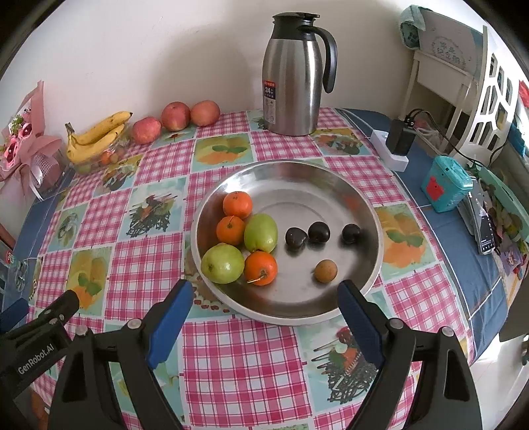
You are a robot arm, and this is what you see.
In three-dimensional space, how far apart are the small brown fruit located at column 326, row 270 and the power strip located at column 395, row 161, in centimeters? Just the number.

29

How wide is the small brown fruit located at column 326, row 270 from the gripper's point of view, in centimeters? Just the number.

3

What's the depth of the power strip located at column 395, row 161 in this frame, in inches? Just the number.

13

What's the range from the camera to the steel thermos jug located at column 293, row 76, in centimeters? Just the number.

30

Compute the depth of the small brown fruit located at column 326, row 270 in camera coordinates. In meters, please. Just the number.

0.21

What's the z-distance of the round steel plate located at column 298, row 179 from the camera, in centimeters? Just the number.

31

